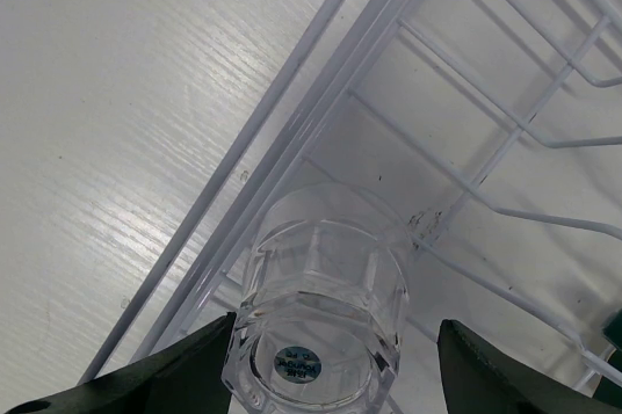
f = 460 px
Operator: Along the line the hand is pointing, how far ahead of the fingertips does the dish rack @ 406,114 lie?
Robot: Approx. 9.3 cm.
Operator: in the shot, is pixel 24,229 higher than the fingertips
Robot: Yes.
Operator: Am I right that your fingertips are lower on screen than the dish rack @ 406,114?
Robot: Yes.
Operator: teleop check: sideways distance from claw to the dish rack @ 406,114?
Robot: Just about 2.6 cm to the right.
